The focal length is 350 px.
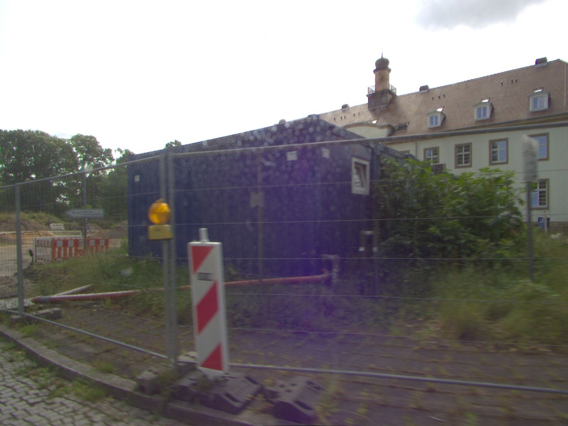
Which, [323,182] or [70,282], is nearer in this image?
[323,182]

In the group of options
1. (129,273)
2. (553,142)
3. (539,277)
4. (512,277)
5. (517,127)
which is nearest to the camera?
(517,127)

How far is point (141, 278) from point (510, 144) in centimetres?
3323

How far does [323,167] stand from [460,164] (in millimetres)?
31503

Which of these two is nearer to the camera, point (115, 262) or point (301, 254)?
point (301, 254)

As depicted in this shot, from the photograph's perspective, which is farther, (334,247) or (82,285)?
(82,285)

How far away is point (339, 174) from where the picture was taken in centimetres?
637

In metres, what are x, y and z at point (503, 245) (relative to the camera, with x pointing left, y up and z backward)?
(-3.72, -0.53, -5.71)

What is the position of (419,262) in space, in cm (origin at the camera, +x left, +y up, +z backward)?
(-246, -87, -622)

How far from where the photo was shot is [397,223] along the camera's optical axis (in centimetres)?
716

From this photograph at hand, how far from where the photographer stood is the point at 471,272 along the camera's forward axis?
5.22 metres

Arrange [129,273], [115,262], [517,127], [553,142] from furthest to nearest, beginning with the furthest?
[553,142], [115,262], [129,273], [517,127]

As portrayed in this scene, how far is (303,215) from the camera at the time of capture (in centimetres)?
594

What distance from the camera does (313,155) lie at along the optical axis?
18.9 ft

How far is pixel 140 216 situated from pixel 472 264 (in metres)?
7.78

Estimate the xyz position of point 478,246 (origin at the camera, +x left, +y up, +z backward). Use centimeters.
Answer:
(-339, -57, -591)

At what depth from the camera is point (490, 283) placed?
16.2 ft

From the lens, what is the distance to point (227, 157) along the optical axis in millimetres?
7136

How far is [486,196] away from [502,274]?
2954 millimetres

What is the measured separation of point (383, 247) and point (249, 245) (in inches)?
98.9

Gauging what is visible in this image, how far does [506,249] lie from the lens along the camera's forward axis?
562 cm

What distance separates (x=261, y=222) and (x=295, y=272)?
122 centimetres

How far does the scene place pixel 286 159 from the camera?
6.19 meters
